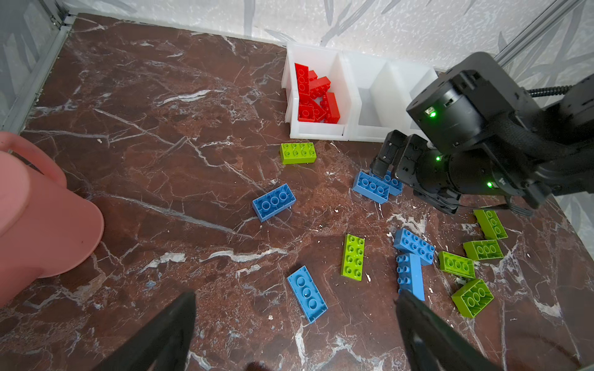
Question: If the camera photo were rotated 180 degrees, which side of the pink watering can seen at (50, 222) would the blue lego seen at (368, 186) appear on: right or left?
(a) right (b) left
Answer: (b)

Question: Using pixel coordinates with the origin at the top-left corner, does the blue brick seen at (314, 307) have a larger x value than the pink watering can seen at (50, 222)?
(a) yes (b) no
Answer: (a)

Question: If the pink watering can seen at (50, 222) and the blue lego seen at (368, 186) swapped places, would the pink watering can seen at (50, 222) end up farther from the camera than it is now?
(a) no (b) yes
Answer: (b)

